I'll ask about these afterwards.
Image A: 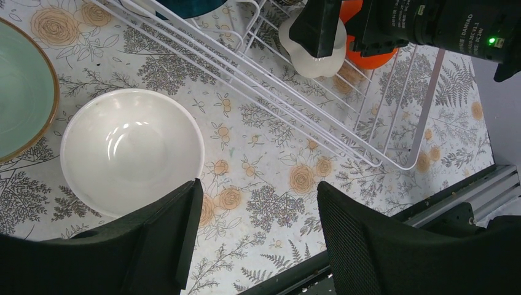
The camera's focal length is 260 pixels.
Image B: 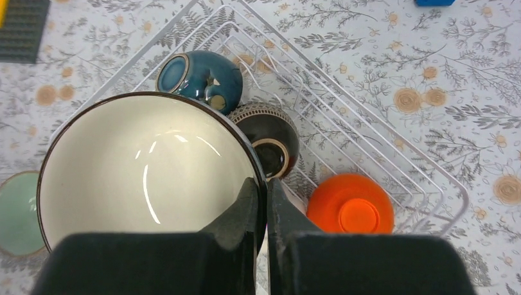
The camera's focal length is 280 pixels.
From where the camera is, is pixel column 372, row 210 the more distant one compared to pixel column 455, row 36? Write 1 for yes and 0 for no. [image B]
0
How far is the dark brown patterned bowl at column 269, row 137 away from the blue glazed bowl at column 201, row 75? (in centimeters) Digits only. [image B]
11.0
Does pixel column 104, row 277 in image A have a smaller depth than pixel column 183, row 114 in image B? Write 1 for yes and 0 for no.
1
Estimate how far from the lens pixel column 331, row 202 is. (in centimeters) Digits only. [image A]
11.5
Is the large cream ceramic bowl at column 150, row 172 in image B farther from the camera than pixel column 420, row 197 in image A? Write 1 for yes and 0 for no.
0
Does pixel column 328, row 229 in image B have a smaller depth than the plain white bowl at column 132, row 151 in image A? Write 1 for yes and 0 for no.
0
